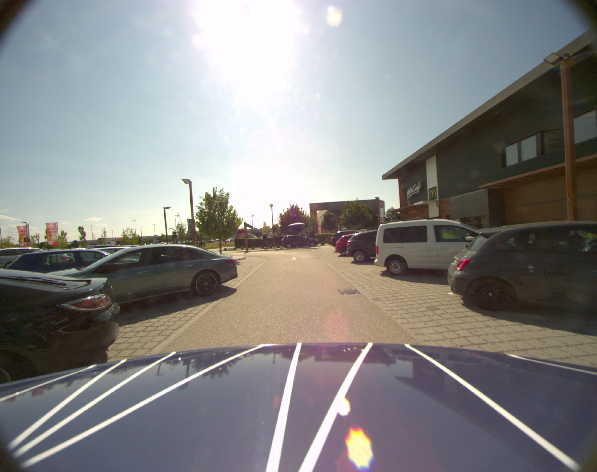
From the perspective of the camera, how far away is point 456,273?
420 centimetres

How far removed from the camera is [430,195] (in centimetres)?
2258

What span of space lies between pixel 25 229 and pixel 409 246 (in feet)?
207

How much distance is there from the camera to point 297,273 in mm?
9319

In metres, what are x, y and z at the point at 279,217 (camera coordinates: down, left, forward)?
(-3.30, 3.18, 33.70)

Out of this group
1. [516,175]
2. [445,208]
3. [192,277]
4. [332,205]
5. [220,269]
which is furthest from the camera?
[332,205]

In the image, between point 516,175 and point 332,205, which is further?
point 332,205

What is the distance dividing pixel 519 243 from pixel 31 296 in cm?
729

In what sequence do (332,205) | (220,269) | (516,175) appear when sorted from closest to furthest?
(220,269) → (516,175) → (332,205)

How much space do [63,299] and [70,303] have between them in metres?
0.12

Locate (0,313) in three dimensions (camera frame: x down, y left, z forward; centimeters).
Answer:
(70, 282, 197)

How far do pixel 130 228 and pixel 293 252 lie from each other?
30.5 metres

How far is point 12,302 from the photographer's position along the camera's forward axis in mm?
2143

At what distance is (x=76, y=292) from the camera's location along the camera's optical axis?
2.93m

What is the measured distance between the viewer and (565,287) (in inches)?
121

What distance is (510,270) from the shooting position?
3.46 metres

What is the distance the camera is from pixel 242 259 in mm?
15074

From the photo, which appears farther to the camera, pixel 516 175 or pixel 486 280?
pixel 516 175

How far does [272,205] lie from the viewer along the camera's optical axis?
2831 centimetres

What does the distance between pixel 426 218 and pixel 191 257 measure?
24.9 m

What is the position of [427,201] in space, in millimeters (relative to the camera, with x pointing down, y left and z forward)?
(-3763, -12936, 21292)

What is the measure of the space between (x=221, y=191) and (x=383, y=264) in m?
12.2

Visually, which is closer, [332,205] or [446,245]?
[446,245]
